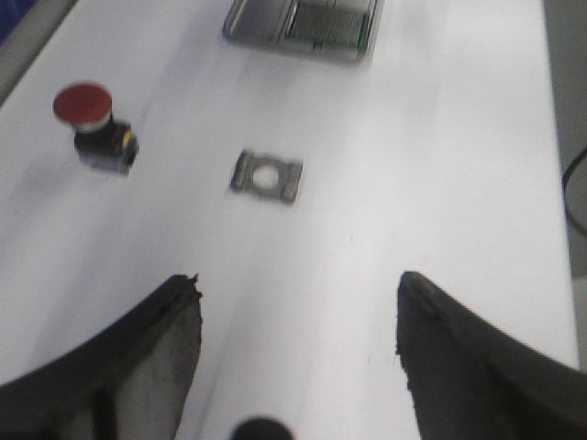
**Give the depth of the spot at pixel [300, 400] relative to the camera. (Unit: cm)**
29.4 cm

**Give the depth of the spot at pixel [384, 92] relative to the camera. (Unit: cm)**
42.5 cm

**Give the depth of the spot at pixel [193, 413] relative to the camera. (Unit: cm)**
28.8 cm

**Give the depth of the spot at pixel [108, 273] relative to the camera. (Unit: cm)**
32.9 cm

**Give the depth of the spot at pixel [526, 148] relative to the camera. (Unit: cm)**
39.8 cm

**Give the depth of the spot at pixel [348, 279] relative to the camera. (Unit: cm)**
33.4 cm

